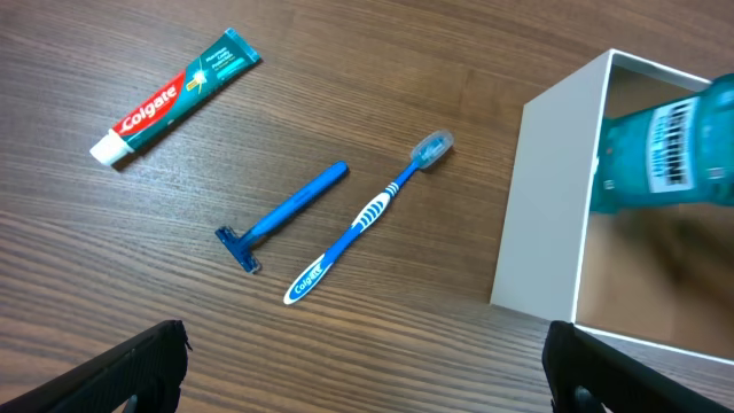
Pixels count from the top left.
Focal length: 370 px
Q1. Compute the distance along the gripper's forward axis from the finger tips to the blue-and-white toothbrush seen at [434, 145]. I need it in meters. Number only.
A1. 0.224

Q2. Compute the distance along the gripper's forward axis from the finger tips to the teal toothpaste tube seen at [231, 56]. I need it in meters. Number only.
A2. 0.248

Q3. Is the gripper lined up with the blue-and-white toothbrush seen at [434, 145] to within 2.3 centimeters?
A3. No.

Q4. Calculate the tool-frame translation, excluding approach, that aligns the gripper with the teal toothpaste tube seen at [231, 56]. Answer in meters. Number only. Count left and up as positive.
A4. [0.109, 0.050]

